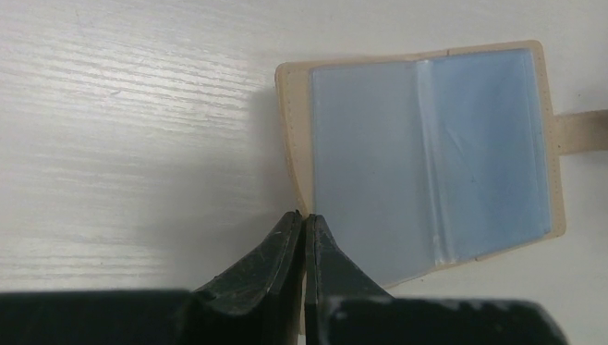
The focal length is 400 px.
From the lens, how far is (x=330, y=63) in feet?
0.562

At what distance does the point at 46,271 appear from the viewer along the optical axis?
15.2cm

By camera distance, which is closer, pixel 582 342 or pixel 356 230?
pixel 356 230

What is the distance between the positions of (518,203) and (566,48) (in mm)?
89

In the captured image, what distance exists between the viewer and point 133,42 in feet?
0.509

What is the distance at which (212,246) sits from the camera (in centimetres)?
16.8

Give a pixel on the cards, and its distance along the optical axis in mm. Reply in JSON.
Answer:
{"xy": [488, 154], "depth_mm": 191}

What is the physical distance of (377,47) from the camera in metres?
0.181

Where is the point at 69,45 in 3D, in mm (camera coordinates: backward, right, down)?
(-150, -86, -46)

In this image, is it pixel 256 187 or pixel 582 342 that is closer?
pixel 256 187

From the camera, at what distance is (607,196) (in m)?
0.223

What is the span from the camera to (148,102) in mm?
158

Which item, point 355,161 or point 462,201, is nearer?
point 355,161

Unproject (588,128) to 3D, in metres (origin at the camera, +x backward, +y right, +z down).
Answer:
(-0.216, 0.159, -0.025)

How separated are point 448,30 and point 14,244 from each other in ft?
0.667

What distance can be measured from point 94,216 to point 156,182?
26 mm

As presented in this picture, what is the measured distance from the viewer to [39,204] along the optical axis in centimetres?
15.0

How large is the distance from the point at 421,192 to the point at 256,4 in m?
0.108
